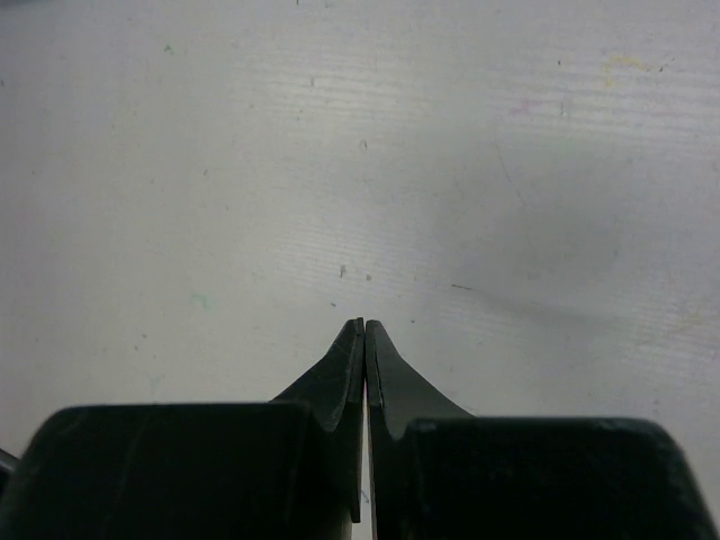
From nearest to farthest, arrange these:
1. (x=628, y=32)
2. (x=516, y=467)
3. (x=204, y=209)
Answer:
(x=516, y=467) < (x=628, y=32) < (x=204, y=209)

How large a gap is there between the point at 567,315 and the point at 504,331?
1.14 inches

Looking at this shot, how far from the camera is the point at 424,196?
0.209 metres

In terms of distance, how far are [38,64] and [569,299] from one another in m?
0.356

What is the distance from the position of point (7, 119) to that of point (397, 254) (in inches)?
12.20

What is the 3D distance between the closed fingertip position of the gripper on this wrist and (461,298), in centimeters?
8.0

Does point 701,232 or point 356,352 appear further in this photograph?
point 701,232

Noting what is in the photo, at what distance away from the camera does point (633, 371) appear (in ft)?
0.627

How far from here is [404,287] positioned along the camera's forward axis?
22.4 cm

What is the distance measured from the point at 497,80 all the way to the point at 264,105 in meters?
0.118

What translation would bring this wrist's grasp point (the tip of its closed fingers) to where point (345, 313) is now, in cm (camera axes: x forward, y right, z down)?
(9.3, -1.1, 0.2)

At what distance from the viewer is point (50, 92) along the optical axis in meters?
0.293

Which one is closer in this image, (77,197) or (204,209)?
(204,209)

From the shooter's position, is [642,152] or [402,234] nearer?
[642,152]

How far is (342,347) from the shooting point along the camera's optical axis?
0.115 m

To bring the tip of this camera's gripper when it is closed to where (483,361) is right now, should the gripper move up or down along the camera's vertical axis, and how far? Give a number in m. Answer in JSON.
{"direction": "down", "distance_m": 0.024}

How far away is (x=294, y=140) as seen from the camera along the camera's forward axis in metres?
0.229

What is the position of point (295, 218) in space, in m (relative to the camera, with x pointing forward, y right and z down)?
(0.240, -0.040, -0.032)

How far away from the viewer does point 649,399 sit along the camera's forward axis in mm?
191

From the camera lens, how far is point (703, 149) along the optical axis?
6.43 inches

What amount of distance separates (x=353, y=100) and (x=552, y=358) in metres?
0.153

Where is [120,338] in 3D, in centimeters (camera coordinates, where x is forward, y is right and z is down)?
(32.5, -18.4, 4.5)

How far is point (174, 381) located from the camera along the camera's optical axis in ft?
1.025

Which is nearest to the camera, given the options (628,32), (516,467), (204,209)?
(516,467)

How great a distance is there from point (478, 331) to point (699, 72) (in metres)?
0.133

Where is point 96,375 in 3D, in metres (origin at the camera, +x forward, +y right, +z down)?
(0.349, -0.217, 0.078)

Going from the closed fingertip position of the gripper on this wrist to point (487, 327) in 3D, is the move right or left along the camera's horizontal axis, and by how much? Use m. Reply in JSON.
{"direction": "right", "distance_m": 0.058}
